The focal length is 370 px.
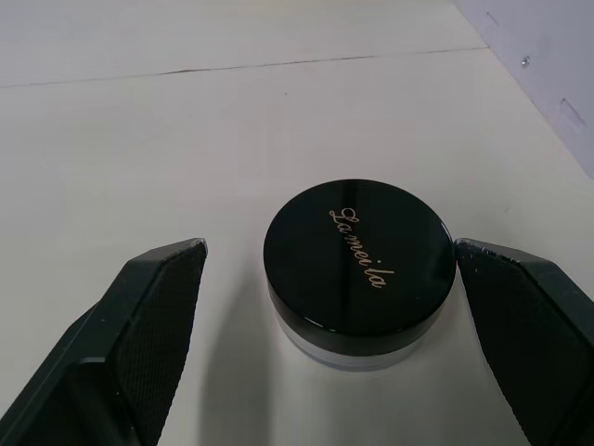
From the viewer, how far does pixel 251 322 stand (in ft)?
0.365

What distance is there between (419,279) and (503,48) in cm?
17.5

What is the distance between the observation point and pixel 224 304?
0.115 meters

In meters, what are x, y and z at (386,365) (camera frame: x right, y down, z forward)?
(0.025, 0.039, 0.100)

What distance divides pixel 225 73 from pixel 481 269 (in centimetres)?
17.2

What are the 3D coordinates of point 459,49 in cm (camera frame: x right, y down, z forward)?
(9.6, -10.2, 21.2)

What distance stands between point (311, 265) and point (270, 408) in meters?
0.042

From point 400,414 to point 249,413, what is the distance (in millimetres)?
40

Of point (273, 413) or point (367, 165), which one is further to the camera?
point (367, 165)

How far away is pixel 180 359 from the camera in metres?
0.079

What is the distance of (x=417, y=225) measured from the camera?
0.297 ft

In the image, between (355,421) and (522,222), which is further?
(522,222)

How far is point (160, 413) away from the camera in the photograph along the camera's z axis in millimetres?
69

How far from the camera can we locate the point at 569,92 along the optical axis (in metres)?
0.152

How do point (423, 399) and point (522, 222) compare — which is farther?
point (522, 222)

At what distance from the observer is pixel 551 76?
16.1cm

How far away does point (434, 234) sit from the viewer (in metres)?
0.089

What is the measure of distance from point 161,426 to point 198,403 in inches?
1.20

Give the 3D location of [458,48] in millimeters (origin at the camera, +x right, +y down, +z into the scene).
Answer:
(95, -102, 213)

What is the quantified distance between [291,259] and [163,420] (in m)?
0.042

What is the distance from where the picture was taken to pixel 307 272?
0.087m
